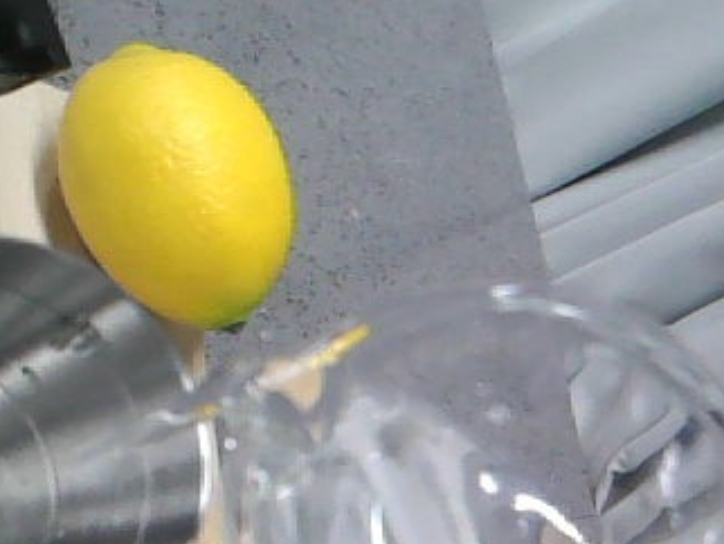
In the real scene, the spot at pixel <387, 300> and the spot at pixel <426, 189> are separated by 3.6 inches, point to point.
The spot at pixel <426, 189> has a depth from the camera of 23.1 inches.
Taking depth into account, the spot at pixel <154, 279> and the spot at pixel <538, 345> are 8.7 inches apart.
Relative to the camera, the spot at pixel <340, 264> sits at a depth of 19.6 inches.
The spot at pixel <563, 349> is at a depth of 4.6 inches.
